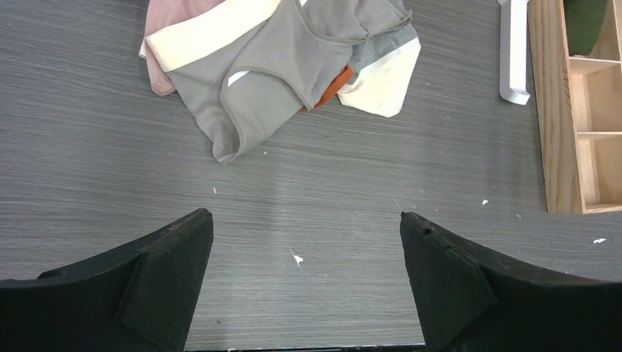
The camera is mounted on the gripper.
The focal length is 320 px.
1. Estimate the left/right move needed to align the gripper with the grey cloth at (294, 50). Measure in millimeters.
15mm to the left, approximately.
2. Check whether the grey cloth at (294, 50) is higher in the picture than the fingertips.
Yes.
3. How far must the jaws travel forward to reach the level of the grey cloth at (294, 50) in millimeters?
241mm forward.
